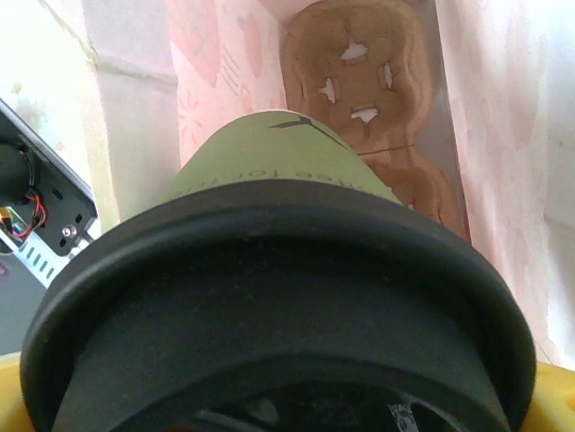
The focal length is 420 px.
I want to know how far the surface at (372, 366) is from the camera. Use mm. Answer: 48
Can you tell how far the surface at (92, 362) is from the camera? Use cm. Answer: 5.6
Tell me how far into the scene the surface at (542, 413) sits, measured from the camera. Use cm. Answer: 6.5
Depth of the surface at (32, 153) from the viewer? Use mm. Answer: 421
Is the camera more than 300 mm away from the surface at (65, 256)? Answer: yep
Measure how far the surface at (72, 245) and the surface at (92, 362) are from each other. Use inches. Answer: 16.8
